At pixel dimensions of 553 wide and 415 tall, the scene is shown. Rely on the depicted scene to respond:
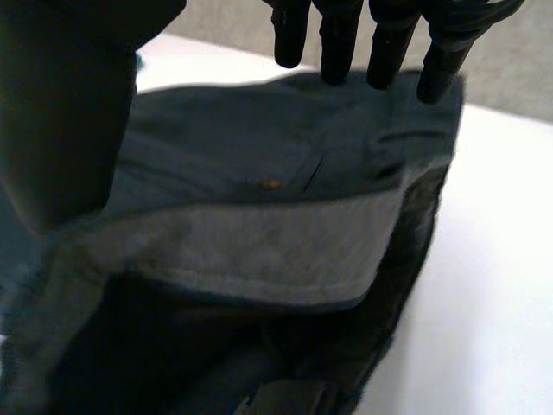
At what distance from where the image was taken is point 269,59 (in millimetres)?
660
